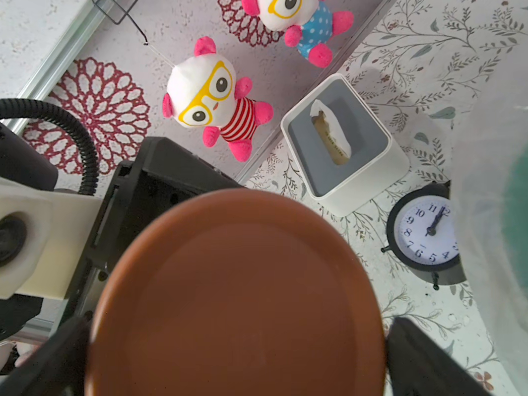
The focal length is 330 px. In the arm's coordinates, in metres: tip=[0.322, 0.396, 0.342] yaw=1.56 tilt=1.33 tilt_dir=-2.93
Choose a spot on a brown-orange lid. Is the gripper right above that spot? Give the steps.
Brown-orange lid: pixel (236, 322)
Spot straight below the gripper: (241, 338)
Offset right in the image ≈ 0.010 m
Offset up in the image ≈ -0.001 m
Image right, in the arm's axes = (cos(yaw), sin(yaw)) = (cos(1.56), sin(1.56)) = (0.011, 1.000)
Image up, in the arm's axes = (-sin(yaw), cos(yaw)) = (-1.000, 0.011)
Move = offset right × image right + offset up × image up = 0.010 × (0.011, 1.000) + (-0.001) × (-1.000, 0.011) = (0.001, 0.010) m
New position = tip + move = (0.322, 0.396) + (0.001, 0.010) = (0.323, 0.406) m
Distance to move = √(0.001² + 0.010²) = 0.010 m
Lined up (within 0.02 m)? 0.010 < 0.02, so yes
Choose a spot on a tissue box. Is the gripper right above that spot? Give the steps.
Tissue box: pixel (344, 146)
Spot straight below the gripper: (241, 338)
Offset right in the image ≈ -0.041 m (measured parallel to the ground, though from here the point appears right of the landing spot)
Offset up in the image ≈ 0.293 m
Image right, in the arm's axes = (cos(yaw), sin(yaw)) = (cos(1.56), sin(1.56)) = (0.011, 1.000)
Image up, in the arm's axes = (-sin(yaw), cos(yaw)) = (-1.000, 0.011)
Move = offset right × image right + offset up × image up = -0.041 × (0.011, 1.000) + 0.293 × (-1.000, 0.011) = (-0.293, -0.038) m
New position = tip + move = (0.322, 0.396) + (-0.293, -0.038) = (0.029, 0.358) m
Distance to move = √((-0.293)² + (-0.038)²) = 0.295 m
Lined up (within 0.02 m)? 0.295 ≥ 0.02, so no
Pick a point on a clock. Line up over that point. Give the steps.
Clock: pixel (429, 231)
Spot straight below the gripper: (241, 338)
Offset right in the image ≈ 0.011 m
Offset up in the image ≈ 0.161 m
Image right, in the arm's axes = (cos(yaw), sin(yaw)) = (cos(1.56), sin(1.56)) = (0.011, 1.000)
Image up, in the arm's axes = (-sin(yaw), cos(yaw)) = (-1.000, 0.011)
Move = offset right × image right + offset up × image up = 0.011 × (0.011, 1.000) + 0.161 × (-1.000, 0.011) = (-0.161, 0.013) m
New position = tip + move = (0.322, 0.396) + (-0.161, 0.013) = (0.161, 0.409) m
Distance to move = √((-0.161)² + 0.013²) = 0.162 m
Already lined up (within 0.02 m)? 0.162 ≥ 0.02, so no
